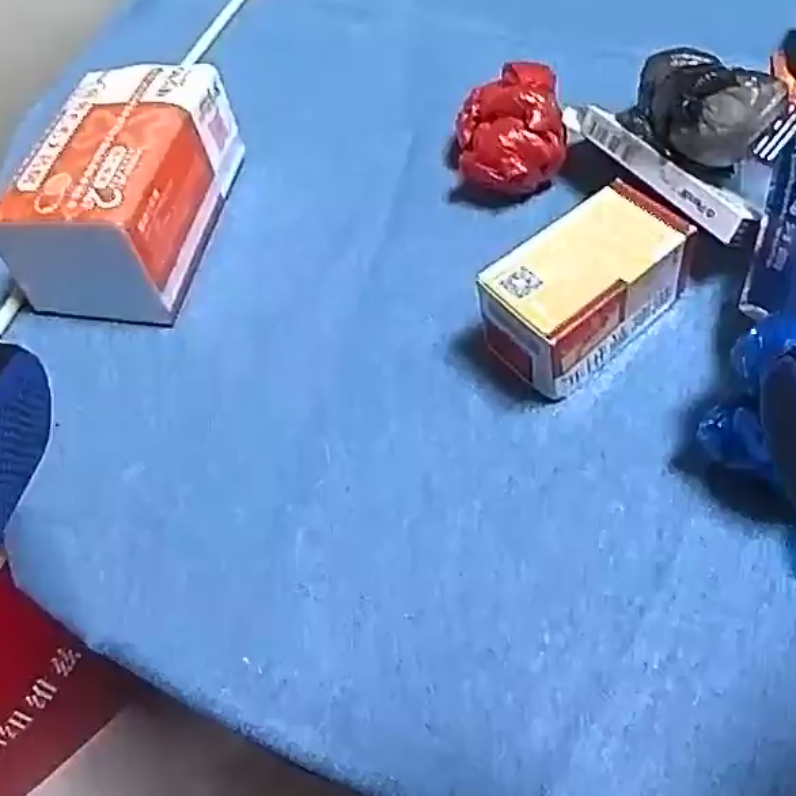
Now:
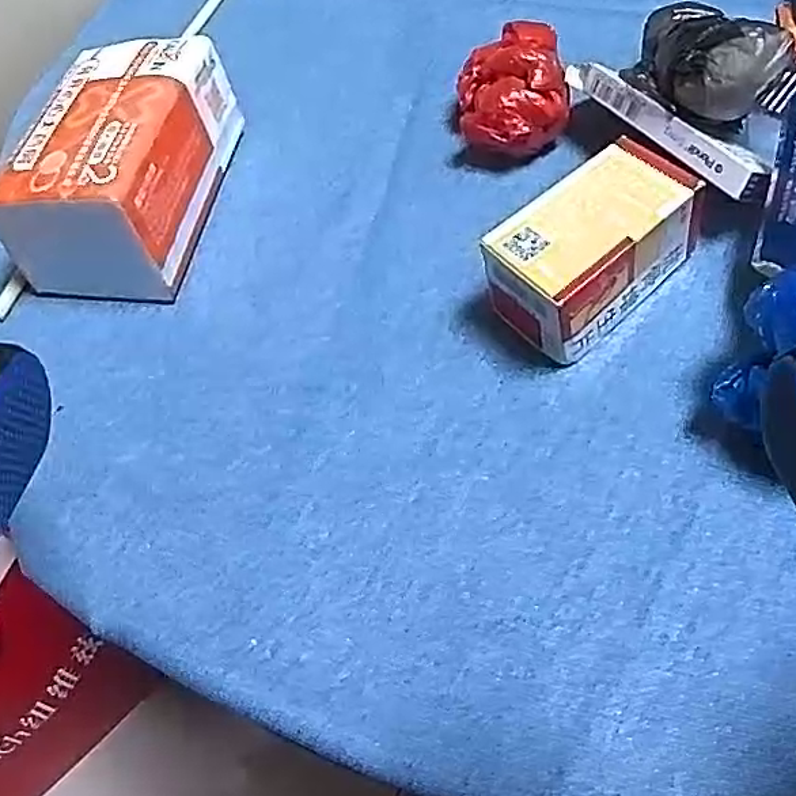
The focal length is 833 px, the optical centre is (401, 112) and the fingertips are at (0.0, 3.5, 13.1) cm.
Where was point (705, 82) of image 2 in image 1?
[700, 128]
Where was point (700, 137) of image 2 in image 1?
[692, 182]
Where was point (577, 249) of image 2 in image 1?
[570, 289]
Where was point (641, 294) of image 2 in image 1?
[631, 333]
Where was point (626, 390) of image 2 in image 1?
[615, 426]
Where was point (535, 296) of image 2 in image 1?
[529, 334]
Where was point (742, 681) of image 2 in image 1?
[721, 708]
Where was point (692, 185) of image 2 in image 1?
[683, 229]
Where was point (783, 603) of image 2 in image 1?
[761, 635]
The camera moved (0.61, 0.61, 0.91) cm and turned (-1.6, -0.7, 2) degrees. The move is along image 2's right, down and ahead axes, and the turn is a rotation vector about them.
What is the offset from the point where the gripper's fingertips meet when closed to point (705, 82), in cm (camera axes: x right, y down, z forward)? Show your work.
Same point in image 1: (700, 128)
Lens distortion: too large to triangulate
Depth by eye ≈ 35.7 cm
Right of the camera ≈ 13.7 cm
Down from the camera ≈ -1.4 cm
From the fingertips = (right, down, depth) - fingertips = (13.7, -1.4, 35.7) - (0.0, 3.5, 13.1) = (13.7, -4.9, 22.6) cm
Would the fingertips close on that exact spot? no
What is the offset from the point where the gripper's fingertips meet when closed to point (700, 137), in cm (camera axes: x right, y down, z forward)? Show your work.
Same point in image 1: (692, 182)
Lens distortion: too large to triangulate
Depth by eye ≈ 36.0 cm
Right of the camera ≈ 13.5 cm
Down from the camera ≈ 1.2 cm
From the fingertips = (right, down, depth) - fingertips = (13.5, 1.2, 36.0) - (0.0, 3.5, 13.1) = (13.5, -2.3, 22.9) cm
Would the fingertips close on that exact spot? no
